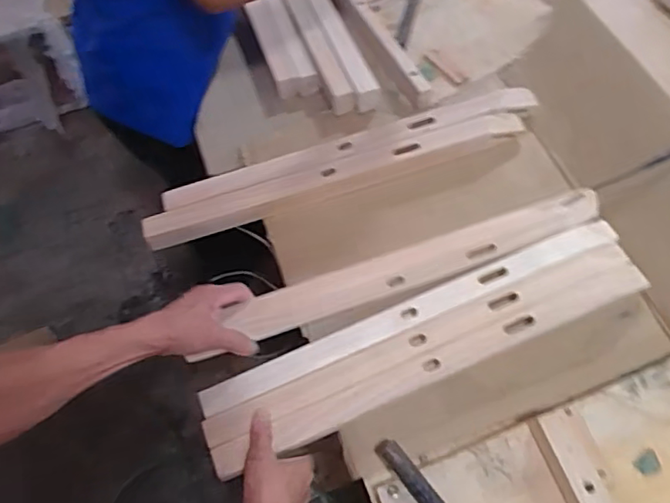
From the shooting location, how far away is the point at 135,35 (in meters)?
0.82

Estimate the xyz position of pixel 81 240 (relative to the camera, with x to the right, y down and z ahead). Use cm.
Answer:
(-77.6, -3.4, 176.7)

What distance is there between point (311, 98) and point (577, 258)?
1.532 feet

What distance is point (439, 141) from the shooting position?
80.8 cm

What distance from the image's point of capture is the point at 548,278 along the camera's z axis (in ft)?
2.29

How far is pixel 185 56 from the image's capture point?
2.716 ft

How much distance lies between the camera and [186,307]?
667 mm

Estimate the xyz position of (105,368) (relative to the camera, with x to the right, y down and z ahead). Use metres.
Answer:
(-0.239, 0.121, 0.600)

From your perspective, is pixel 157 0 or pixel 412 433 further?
pixel 157 0

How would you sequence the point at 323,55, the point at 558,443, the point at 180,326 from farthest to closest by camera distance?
the point at 323,55 > the point at 180,326 > the point at 558,443

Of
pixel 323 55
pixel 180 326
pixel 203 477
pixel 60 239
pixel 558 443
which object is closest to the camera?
pixel 558 443

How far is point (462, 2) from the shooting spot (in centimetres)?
98.7

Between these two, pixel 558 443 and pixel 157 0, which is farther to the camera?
pixel 157 0

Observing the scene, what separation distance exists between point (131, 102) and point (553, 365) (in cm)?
71.7

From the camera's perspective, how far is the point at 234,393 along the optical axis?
677 millimetres

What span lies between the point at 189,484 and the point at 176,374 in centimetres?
27.7

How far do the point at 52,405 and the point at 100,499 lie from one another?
3.208 ft

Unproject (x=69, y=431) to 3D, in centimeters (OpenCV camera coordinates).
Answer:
(-66.9, 45.4, 145.8)

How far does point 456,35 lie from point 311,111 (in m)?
0.27

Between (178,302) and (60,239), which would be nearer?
(178,302)

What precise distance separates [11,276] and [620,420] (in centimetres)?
168.1

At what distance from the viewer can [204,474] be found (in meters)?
1.41

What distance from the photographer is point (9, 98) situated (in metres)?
1.81
